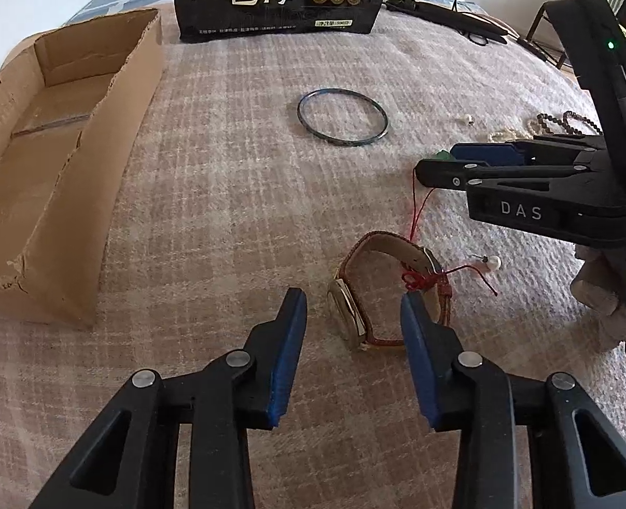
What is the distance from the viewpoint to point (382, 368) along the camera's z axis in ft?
0.465

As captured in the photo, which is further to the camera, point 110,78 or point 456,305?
point 110,78

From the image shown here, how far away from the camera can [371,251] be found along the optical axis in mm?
167

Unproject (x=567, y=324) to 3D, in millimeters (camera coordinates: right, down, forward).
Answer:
(160, 51, 154)

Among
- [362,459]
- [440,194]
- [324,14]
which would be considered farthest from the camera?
[324,14]

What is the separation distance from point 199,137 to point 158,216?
0.068m

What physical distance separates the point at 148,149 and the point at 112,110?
5.4 cm

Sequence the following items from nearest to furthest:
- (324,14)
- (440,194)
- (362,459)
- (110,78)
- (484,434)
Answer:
(484,434), (362,459), (440,194), (110,78), (324,14)

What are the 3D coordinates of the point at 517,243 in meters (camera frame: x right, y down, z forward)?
(0.135, -0.004, 0.181)

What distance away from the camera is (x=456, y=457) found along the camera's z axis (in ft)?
0.394

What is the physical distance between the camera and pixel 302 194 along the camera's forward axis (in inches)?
7.24

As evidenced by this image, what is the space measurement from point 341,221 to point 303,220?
0.071 feet

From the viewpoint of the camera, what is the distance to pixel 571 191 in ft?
0.323

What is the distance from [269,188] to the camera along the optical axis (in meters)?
0.185

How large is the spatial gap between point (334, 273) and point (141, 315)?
102 millimetres

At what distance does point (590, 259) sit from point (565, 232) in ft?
0.196

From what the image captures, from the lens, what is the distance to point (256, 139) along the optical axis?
0.206 metres

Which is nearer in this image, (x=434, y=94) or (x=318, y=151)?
(x=318, y=151)

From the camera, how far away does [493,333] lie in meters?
0.150

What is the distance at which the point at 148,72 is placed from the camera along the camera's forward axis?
0.192 meters

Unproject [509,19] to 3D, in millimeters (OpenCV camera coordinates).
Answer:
(1260, -1519, 1370)

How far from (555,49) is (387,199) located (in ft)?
7.809

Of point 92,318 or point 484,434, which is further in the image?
point 92,318
